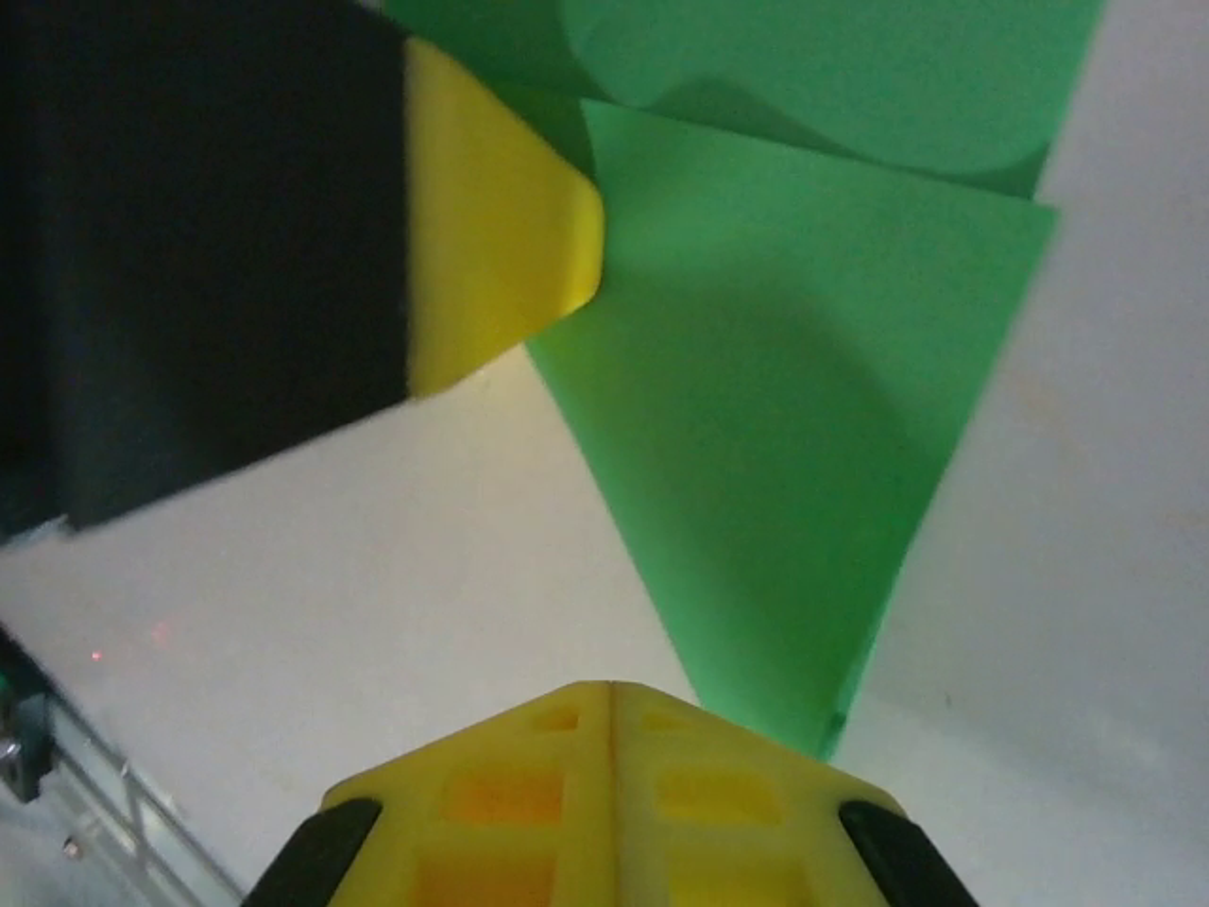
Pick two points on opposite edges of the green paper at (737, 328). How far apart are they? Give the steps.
Physical size ≈ 7.1 cm
Edges: (667, 629), (780, 145)
Apparent size = √((780 − 667)² + (629 − 145)²) = 497 px
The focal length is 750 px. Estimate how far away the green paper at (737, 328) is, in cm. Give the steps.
Depth = focal length × physical size ÷ apparent size = 750 × 7.1 ÷ 497 = 10.7 cm
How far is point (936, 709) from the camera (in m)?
0.097
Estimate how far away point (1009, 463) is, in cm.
8.5
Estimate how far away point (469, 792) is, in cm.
7.1
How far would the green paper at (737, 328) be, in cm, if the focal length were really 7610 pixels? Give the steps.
Depth = focal length × physical size ÷ apparent size = 7610 × 7.1 ÷ 497 = 108.7 cm
